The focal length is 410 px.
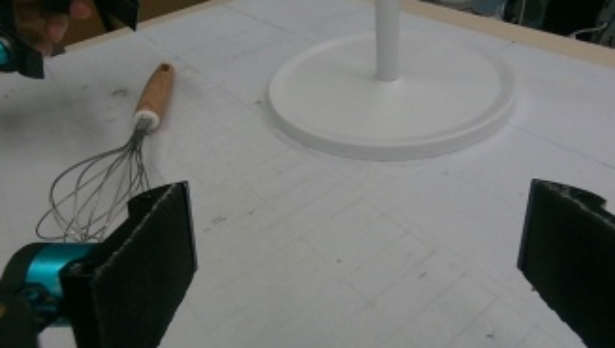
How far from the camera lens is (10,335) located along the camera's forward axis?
0.169 ft

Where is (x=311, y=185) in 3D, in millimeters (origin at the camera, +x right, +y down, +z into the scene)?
(3, 8, 272)

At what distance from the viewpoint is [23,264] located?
0.228ft

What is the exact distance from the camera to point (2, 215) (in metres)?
0.286

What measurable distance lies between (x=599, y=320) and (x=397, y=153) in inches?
8.14

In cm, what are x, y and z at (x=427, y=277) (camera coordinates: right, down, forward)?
(6.1, 5.3, 20.6)

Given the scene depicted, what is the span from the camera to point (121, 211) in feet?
0.895

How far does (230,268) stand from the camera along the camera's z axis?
0.225m

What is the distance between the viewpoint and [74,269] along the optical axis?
0.063m

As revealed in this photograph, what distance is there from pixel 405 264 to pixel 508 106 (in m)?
0.160

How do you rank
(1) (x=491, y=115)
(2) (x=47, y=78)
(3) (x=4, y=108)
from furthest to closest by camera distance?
(2) (x=47, y=78) → (3) (x=4, y=108) → (1) (x=491, y=115)

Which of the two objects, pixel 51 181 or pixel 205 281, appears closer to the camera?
pixel 205 281

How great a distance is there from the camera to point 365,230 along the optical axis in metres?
0.235

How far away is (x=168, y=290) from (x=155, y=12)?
1.945 m

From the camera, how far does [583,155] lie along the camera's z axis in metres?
0.265

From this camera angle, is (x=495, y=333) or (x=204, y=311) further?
(x=204, y=311)

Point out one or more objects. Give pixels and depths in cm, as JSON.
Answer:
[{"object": "whisk", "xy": [104, 181], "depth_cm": 30.2}]

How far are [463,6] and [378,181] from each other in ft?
7.923
